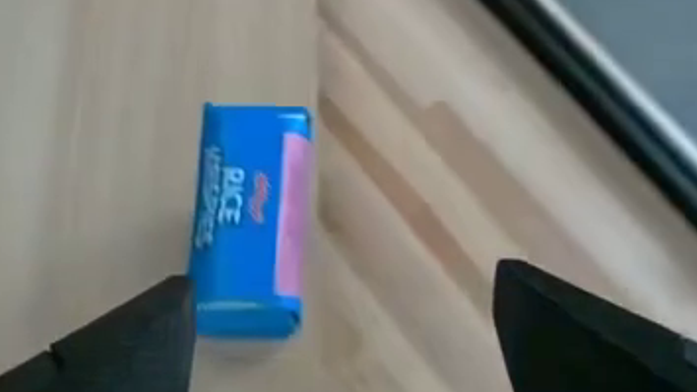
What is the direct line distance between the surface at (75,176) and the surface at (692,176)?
The Euclidean distance from the surface at (75,176) to the surface at (692,176) measures 35.9 cm.
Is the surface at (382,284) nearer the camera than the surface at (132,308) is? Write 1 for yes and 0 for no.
0
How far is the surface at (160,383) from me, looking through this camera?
The camera sees the surface at (160,383) at a depth of 8.3 cm.
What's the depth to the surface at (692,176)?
The camera is separated from the surface at (692,176) by 40.6 cm.
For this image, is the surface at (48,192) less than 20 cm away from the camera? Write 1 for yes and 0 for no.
0
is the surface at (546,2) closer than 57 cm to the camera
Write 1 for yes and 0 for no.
1
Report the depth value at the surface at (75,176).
In camera coordinates, the surface at (75,176) has a depth of 32.0 cm.
